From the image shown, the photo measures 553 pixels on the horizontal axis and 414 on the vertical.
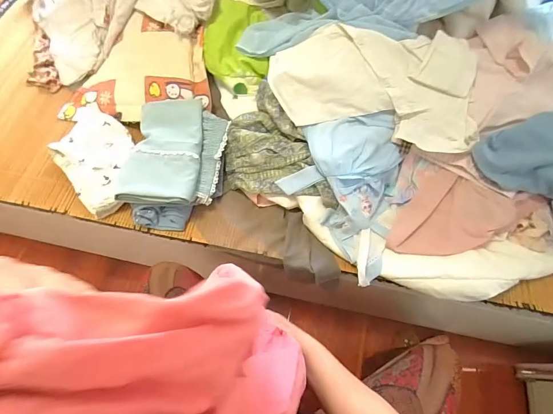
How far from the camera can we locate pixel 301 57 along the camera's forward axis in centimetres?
66.6

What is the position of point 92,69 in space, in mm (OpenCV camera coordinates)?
(-501, -375, 881)

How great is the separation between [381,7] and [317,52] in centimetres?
14.5

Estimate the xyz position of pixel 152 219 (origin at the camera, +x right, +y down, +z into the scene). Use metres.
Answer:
(-0.268, 0.028, 0.702)

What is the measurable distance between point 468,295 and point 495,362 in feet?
1.693

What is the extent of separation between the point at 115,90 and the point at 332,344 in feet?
3.074

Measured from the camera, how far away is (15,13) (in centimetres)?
97.8

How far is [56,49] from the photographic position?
2.928 ft

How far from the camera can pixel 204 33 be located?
731 millimetres

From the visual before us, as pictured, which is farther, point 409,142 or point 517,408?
point 517,408

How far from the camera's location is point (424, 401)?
0.515m

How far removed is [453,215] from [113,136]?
2.559 feet

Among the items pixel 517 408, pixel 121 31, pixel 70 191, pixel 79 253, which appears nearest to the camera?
pixel 70 191

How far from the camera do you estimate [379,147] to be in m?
0.668

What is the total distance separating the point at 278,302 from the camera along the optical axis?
1.006 metres

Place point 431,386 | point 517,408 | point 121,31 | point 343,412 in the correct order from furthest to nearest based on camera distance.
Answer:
point 517,408
point 121,31
point 431,386
point 343,412

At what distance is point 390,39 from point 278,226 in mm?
436

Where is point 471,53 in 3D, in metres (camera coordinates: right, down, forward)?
(0.395, -0.311, 0.656)

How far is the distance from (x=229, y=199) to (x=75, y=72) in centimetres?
58.1

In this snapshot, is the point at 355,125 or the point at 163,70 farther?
the point at 163,70

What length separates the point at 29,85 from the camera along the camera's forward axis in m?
0.885

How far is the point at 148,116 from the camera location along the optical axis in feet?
2.481

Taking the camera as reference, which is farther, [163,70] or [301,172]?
[163,70]
